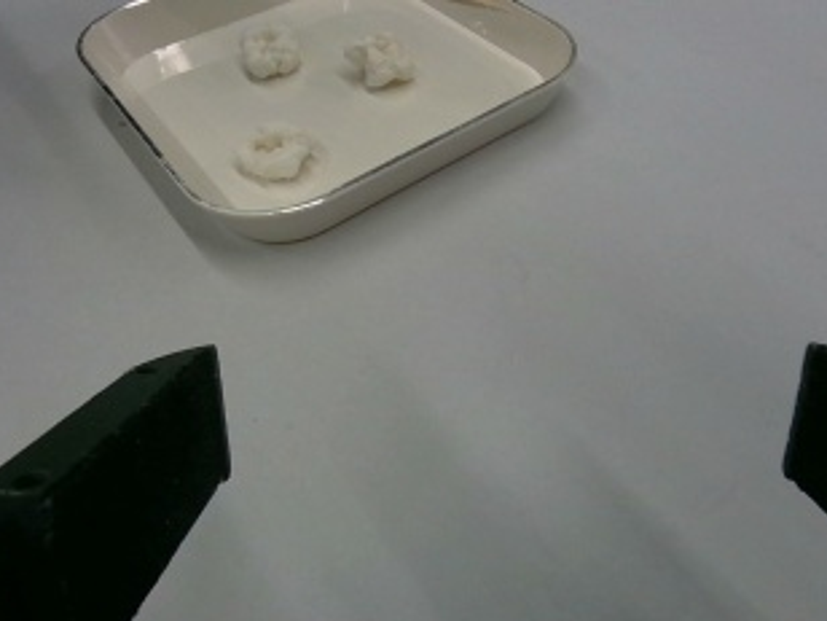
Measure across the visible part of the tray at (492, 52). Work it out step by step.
Actual size ≈ 14.6 cm
Edges: (130, 120), (527, 120)
Size in pixels = 527 − 130 = 397 px
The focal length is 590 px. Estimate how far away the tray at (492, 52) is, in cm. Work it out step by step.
Depth = focal length × actual size / size in pixels = 590 × 14.6 / 397 = 21.7 cm
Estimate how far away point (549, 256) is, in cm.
17.6
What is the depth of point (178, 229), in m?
0.184
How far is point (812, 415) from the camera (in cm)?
8.3
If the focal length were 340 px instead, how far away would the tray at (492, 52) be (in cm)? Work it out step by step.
Depth = focal length × actual size / size in pixels = 340 × 14.6 / 397 = 12.5 cm
